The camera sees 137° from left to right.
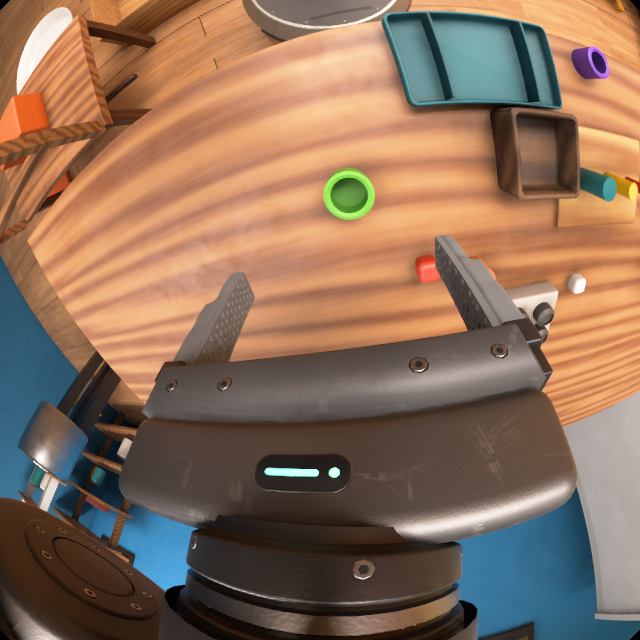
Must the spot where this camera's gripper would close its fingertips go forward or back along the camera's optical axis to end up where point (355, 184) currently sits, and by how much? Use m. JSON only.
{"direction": "forward", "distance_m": 0.090}

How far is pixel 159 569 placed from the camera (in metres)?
1.297

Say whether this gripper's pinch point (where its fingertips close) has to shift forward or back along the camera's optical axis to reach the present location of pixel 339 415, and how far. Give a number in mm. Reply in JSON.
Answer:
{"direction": "back", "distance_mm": 95}

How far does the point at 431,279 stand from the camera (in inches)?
10.61

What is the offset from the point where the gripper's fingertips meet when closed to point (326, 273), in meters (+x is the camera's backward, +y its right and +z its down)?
(-0.157, -0.003, -0.024)

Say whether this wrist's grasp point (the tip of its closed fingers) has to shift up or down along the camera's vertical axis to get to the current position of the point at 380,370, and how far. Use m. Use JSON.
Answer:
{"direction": "down", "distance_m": 0.042}

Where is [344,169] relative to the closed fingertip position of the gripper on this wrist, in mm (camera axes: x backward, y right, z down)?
(-72, 12, -109)

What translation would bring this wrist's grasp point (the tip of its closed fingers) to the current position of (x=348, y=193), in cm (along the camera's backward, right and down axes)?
(-9.6, 1.8, -9.6)

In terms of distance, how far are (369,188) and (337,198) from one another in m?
0.045

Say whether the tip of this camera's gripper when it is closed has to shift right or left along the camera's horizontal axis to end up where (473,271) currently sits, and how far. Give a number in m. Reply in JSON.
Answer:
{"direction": "right", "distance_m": 0.054}

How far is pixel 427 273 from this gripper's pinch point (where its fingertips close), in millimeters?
157

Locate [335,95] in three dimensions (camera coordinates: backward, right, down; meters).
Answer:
(-0.186, 0.014, -0.206)

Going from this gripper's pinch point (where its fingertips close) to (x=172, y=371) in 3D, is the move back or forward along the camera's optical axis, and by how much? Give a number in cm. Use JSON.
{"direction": "back", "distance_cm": 7.1}

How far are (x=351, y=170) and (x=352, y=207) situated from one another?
0.138ft

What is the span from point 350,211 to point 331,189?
0.030 meters

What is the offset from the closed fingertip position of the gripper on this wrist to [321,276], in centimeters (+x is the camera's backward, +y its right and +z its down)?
(-16.0, -0.9, -2.0)

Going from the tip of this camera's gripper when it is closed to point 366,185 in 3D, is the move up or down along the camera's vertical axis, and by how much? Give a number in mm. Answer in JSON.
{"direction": "up", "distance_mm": 88}

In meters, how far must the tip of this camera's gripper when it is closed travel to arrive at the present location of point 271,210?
0.156

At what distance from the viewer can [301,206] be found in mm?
260

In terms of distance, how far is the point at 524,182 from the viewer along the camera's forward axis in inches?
7.91
